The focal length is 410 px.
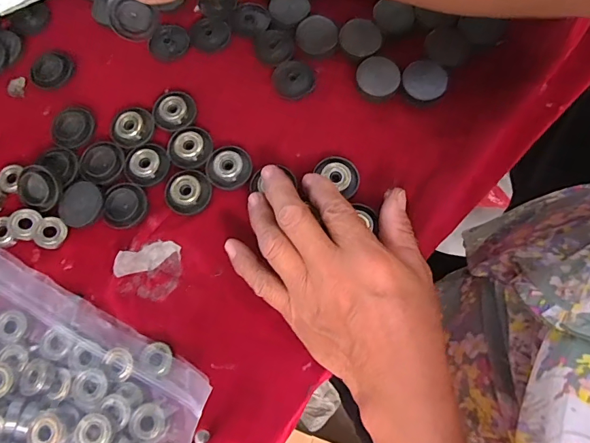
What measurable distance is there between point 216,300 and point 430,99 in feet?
0.70

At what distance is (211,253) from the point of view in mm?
297

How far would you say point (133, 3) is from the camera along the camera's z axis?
0.881 feet

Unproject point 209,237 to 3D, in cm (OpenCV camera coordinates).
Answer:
(-6.1, 1.1, 30.0)

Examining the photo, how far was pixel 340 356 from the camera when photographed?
0.26m

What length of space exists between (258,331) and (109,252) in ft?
0.39

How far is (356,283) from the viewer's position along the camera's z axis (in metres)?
0.24

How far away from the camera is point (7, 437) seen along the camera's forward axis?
0.26 metres

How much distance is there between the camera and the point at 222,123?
1.051 ft

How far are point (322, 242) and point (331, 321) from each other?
0.05 m

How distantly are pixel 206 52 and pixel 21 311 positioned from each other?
0.762ft

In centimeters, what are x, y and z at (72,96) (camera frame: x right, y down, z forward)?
(-17.9, -10.1, 33.1)

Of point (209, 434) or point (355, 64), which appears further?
point (355, 64)

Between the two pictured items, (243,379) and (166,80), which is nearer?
(243,379)

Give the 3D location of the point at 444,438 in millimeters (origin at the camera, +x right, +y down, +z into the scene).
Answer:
(85, 122, 241)

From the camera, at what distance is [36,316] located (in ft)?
0.94

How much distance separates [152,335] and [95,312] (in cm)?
4.3

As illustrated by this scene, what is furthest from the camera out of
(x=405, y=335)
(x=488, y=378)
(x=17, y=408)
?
(x=488, y=378)

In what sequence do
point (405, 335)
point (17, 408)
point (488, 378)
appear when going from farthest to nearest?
point (488, 378), point (17, 408), point (405, 335)

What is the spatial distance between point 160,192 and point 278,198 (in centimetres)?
9.8

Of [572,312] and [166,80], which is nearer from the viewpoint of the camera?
[572,312]

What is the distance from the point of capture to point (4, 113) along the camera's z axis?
13.00 inches

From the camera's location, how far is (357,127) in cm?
30.8
